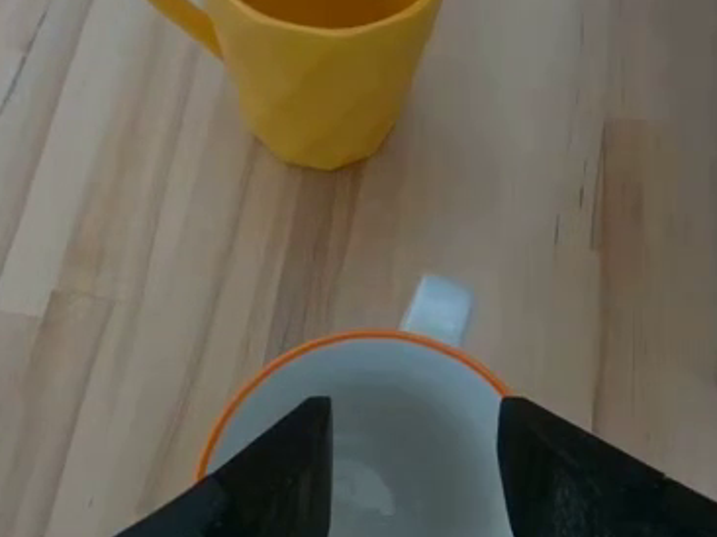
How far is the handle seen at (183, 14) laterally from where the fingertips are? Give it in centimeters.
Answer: 8.1 left
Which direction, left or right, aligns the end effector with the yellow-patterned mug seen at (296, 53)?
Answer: left
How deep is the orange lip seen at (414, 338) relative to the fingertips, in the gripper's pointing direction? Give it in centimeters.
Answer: 5.2
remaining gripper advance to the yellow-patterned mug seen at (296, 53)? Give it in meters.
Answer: 0.126
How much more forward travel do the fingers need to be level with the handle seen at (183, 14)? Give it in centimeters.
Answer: 16.5
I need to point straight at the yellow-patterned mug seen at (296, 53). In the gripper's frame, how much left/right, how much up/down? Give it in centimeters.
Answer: 3.4 left; 6.7 up
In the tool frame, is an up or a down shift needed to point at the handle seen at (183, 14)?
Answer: up
